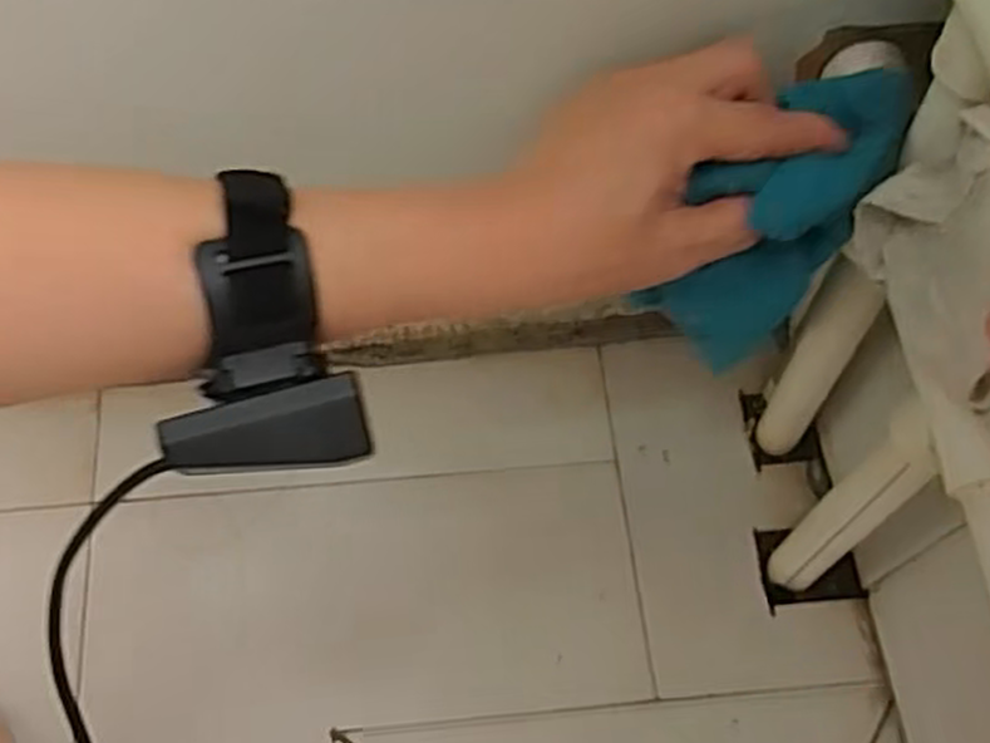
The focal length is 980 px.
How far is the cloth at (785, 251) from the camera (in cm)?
37.0
